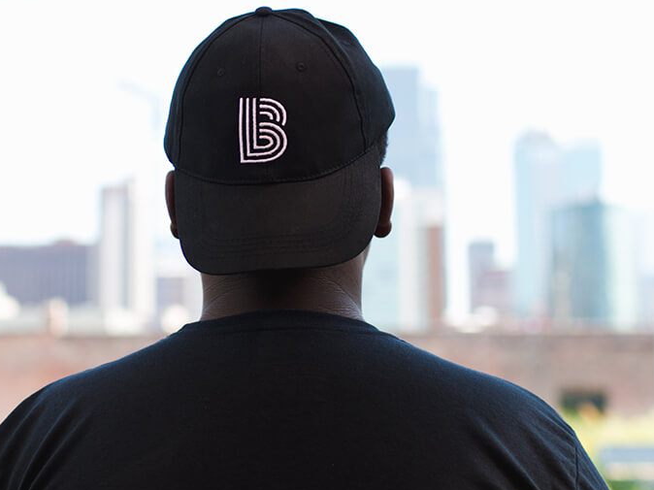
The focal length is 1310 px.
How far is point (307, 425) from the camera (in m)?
1.072
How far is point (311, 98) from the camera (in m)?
1.087
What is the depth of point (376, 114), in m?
1.094
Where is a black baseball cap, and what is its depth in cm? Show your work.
Pixel: (277, 145)
Edge pixels: (259, 269), (295, 11)
Apparent size = √((295 - 259)² + (269 - 11)²) = 260 px
Actual size ≈ 21.7 cm
Distance from the camera = focal length × actual size / apparent size = 1310 × 21.7 / 260 = 109.3 cm
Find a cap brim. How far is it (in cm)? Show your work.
Pixel: (278, 219)
Edge pixels: (178, 232), (379, 209)
Apparent size = √((379 - 178)² + (232 - 209)²) = 202 px
Actual size ≈ 16.9 cm
Distance from the camera = focal length × actual size / apparent size = 1310 × 16.9 / 202 = 109.6 cm
